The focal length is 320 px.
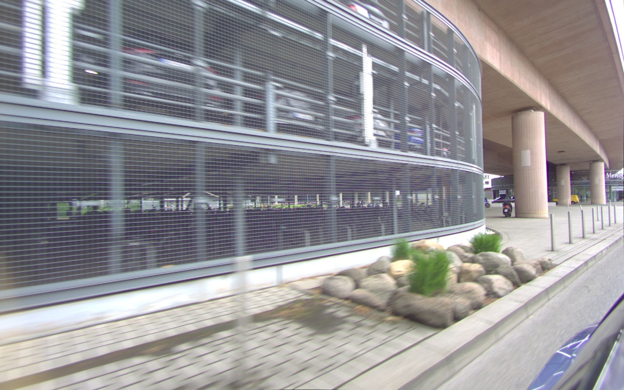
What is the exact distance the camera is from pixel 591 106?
107 ft

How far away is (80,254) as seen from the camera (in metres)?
9.68

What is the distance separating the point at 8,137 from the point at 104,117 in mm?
1579

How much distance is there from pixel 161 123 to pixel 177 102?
359 millimetres

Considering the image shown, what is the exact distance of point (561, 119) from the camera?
27.9 meters

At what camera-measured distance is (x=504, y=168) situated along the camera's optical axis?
243 ft

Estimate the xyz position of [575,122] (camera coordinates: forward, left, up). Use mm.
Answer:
(30942, -25649, 6358)

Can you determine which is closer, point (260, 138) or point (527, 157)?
point (260, 138)

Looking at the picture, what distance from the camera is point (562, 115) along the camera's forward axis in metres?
26.7

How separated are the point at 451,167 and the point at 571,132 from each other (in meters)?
33.8

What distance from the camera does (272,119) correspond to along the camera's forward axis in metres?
5.26

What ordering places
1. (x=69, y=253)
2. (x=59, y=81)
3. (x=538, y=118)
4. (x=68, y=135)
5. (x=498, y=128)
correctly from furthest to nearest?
(x=498, y=128), (x=538, y=118), (x=69, y=253), (x=68, y=135), (x=59, y=81)

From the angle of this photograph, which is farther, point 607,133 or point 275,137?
point 607,133

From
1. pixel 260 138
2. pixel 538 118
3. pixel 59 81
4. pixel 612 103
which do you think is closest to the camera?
pixel 59 81

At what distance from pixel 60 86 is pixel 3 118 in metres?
0.59

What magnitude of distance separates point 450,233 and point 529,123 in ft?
63.3

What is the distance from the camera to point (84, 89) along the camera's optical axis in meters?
3.57

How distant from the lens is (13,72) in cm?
335

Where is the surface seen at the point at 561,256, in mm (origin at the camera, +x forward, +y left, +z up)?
(6826, -5365, -1328)

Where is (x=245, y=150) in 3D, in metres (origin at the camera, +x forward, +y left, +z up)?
(5.29, 1.03, 0.64)

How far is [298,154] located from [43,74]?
11.6 feet

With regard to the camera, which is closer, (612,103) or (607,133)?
(612,103)

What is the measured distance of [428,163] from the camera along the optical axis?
8072mm
